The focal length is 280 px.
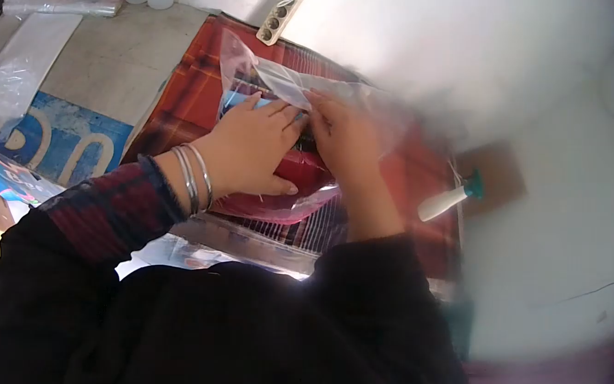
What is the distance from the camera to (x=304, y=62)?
81.9 cm

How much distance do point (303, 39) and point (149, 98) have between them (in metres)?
0.53

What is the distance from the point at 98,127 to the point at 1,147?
25.9 centimetres

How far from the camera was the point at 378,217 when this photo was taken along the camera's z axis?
0.35m

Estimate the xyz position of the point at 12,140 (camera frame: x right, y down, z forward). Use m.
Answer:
(-0.605, -0.102, 0.340)

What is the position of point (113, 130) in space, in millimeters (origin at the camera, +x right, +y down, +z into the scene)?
(-397, -129, 480)

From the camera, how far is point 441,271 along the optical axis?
2.717 feet

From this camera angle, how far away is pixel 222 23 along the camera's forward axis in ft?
2.31

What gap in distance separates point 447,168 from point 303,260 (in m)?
0.70

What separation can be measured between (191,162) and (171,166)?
1.9 centimetres

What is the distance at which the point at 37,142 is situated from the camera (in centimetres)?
37.8

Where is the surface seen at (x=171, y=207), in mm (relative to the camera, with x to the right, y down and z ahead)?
(-120, 15, 234)

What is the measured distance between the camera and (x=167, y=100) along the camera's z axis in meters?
0.55

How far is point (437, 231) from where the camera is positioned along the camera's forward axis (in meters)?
0.81

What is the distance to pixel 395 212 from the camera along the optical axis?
0.36m

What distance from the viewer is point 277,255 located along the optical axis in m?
0.57

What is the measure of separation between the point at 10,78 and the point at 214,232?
0.62 meters
